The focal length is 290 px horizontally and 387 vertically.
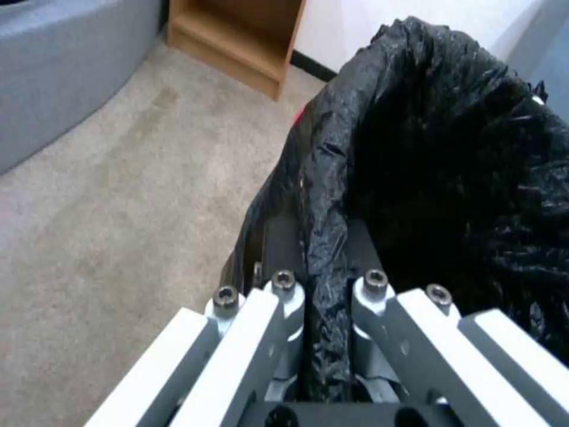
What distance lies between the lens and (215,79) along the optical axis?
37.17 inches

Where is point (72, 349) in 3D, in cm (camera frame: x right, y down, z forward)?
(-28.9, 13.9, 38.7)

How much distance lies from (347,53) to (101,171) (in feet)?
3.306

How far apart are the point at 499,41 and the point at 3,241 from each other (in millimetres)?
1552

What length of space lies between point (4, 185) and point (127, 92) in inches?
13.04

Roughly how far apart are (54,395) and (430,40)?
19.07 inches

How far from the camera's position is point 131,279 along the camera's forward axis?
1.551ft

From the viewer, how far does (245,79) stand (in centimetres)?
99.4

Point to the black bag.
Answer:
[323,238]

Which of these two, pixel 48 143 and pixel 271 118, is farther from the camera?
pixel 271 118

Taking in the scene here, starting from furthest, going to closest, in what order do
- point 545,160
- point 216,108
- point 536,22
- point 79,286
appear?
point 536,22 → point 216,108 → point 79,286 → point 545,160

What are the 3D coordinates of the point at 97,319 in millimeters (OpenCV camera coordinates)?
(-275, 118, 419)

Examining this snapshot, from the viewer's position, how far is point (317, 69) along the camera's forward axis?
126.4 cm

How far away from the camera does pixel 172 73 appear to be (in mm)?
867

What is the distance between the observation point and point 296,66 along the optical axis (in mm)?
1264

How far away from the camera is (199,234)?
1.887 ft

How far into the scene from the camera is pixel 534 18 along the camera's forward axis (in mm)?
1076

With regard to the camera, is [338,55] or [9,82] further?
[338,55]
